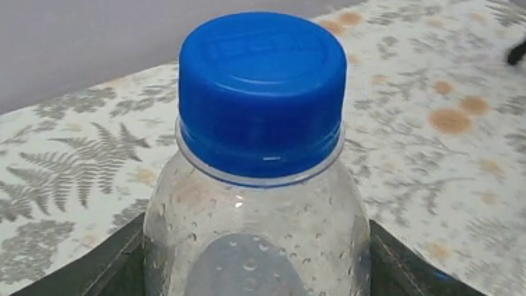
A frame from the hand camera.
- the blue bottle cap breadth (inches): 1.1
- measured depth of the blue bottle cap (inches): 3.6
